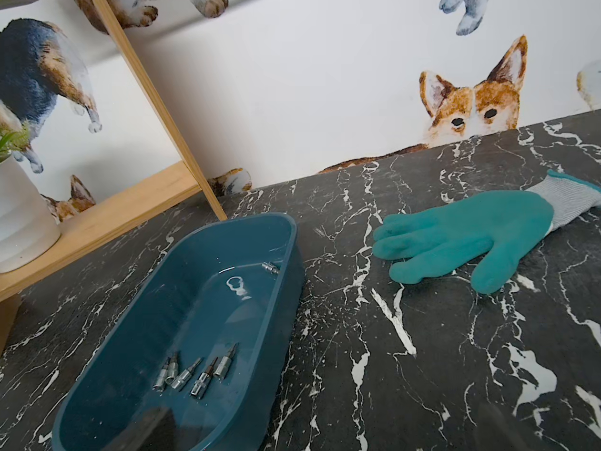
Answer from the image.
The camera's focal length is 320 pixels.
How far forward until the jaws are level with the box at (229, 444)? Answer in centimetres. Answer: 6.9 centimetres
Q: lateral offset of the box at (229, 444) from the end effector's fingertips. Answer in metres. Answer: 0.066 metres left
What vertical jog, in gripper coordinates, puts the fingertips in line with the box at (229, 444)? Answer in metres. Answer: 0.120 metres down
